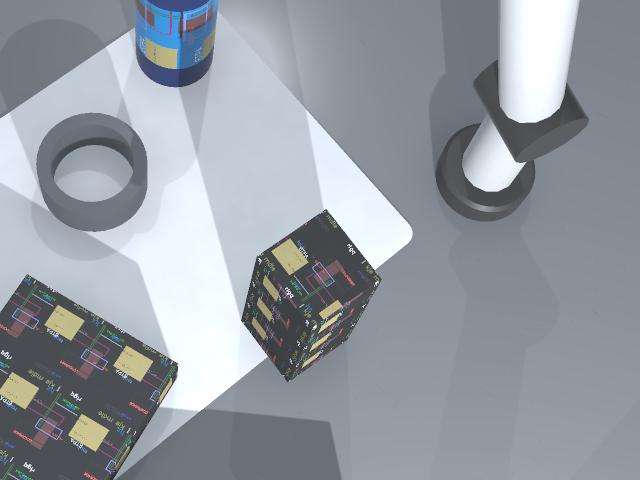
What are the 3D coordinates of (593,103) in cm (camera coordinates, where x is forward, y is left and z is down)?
(129.6, -27.9, -13.9)

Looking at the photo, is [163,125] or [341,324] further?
[163,125]

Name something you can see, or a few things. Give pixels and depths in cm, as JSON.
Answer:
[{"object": "box", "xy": [307, 294], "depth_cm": 98.8}]

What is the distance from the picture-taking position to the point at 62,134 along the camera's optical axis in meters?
1.161

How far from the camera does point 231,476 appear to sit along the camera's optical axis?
1.129 meters

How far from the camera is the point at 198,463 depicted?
1129 millimetres

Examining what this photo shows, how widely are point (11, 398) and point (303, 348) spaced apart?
0.828ft

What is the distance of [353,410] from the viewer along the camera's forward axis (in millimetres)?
1162

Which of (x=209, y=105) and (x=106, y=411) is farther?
(x=209, y=105)

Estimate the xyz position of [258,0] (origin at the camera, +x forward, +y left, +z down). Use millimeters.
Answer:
(1287, 62, -243)

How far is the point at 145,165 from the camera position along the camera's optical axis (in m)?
1.161

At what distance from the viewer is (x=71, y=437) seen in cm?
106.5

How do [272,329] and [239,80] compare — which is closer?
[272,329]

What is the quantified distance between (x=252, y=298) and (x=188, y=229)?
142 millimetres

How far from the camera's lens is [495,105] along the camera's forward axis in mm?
1073

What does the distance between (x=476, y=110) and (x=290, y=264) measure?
1.204 ft

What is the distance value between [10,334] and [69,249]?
12.0 cm

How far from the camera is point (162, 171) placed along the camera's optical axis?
1212 millimetres
